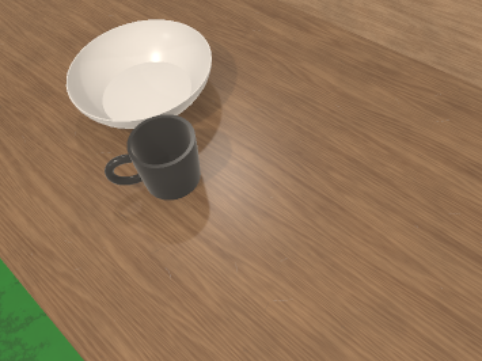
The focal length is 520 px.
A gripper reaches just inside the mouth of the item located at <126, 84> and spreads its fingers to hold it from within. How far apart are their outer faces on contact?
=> around 0.181 m
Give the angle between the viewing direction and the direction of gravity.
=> around 36 degrees
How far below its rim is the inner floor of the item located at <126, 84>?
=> around 0.046 m
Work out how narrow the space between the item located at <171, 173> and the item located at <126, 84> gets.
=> around 0.011 m
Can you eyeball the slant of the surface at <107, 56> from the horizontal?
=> around 52 degrees
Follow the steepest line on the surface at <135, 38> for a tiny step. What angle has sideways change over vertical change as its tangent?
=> around 32 degrees
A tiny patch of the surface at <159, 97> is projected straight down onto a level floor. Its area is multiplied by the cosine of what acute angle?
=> around 0 degrees
